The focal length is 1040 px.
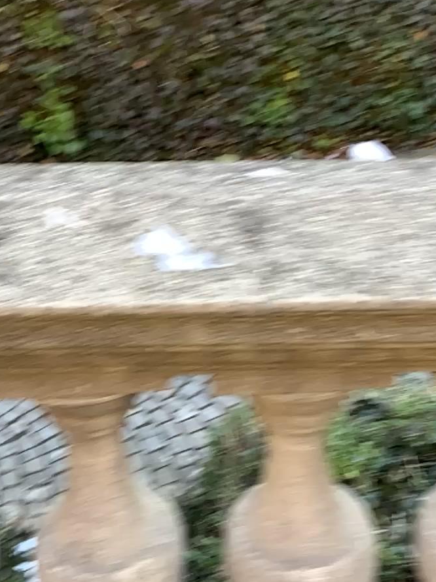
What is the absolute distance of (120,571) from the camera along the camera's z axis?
1373 millimetres

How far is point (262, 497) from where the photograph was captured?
137 cm

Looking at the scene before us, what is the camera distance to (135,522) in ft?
4.53

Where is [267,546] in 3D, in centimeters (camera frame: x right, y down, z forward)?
(6, 33, 139)

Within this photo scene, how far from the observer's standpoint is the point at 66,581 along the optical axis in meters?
1.37

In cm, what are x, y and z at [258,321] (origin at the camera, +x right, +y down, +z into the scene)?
(4, 3, 103)

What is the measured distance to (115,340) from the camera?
1.05 meters

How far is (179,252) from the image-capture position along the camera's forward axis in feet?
3.50

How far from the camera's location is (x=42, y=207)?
1134mm

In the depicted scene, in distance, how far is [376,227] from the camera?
1.11 m

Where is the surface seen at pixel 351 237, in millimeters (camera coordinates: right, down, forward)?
(140, -56, 1090)

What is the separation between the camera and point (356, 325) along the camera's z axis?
1.04m
